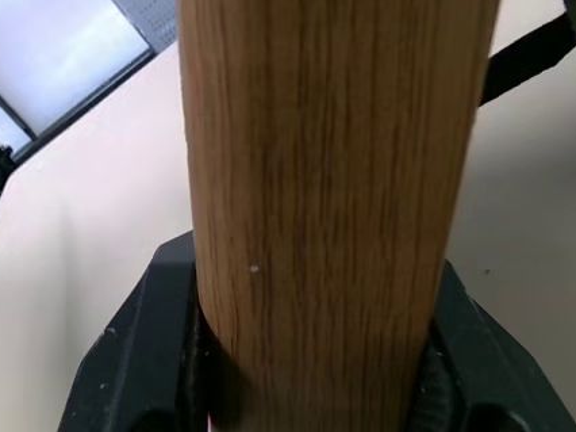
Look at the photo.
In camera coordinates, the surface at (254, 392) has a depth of 6.7 centimetres.
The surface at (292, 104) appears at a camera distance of 5.2 centimetres.
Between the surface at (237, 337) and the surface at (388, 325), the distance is 1.7 centimetres.
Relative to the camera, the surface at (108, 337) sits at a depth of 6.3 centimetres.
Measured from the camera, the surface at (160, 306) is 6.5 centimetres away.
